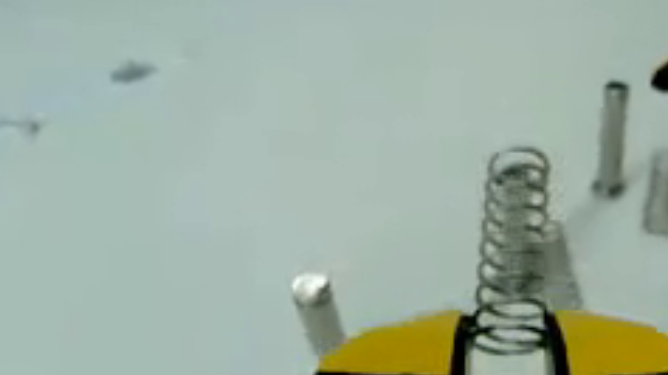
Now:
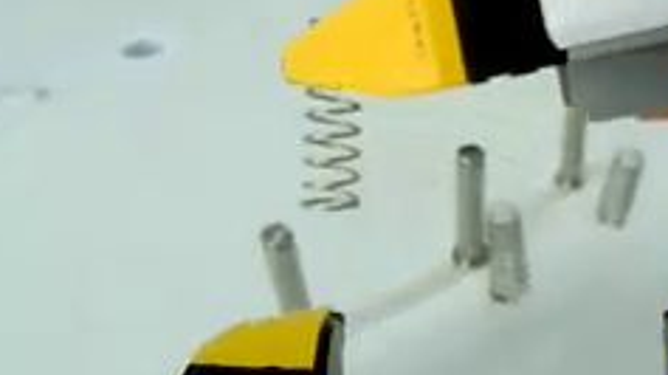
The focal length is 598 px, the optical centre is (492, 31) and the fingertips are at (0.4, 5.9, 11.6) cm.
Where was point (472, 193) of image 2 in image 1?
[502, 208]
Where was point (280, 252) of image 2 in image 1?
[317, 307]
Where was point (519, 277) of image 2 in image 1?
[570, 295]
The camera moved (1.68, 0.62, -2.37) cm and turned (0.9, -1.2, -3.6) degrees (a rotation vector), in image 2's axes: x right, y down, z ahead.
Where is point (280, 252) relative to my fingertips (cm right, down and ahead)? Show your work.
Match in image 1: (317, 307)
Lens distortion: too large to triangulate
Estimated depth ≈ 17.8 cm
Right of the camera ≈ -6.9 cm
Down from the camera ≈ 7.2 cm
Offset = (right, down, depth) - fingertips = (-6.9, 7.2, 17.8) - (0.4, 5.9, 11.6) = (-7.3, 1.3, 6.2) cm
Between the fingers? no
